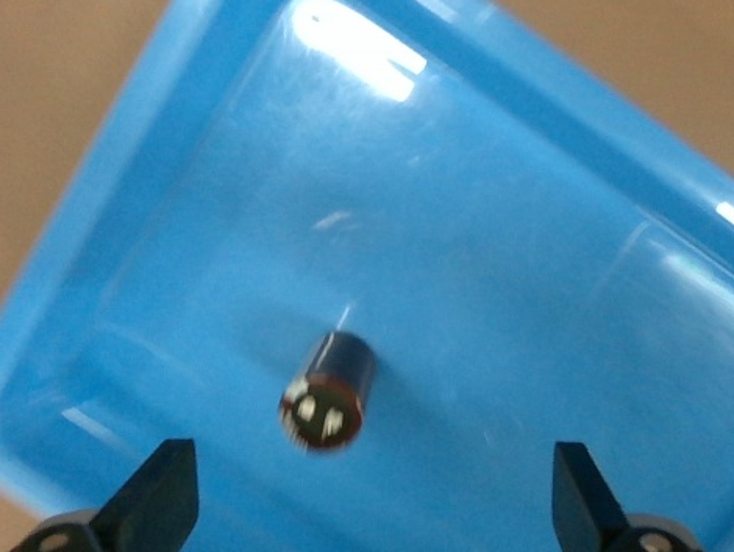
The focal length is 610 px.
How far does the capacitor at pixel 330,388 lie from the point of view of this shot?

21.1 cm

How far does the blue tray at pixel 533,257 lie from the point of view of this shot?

24.4 cm

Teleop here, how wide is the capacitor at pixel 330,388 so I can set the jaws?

2.6 cm

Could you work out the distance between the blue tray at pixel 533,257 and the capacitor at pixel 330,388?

9.6 cm

